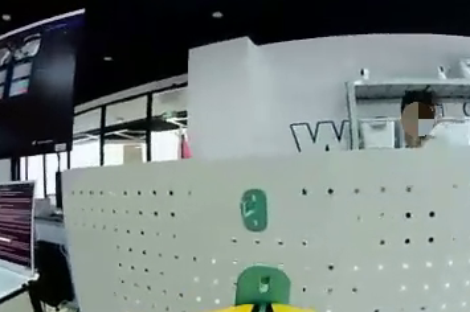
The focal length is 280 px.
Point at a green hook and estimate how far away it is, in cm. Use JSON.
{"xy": [253, 209], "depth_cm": 28.7}
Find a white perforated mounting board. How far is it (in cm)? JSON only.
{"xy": [400, 271], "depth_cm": 24.2}
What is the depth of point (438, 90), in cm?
208.7
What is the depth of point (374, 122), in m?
1.987
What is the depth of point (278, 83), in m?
2.839
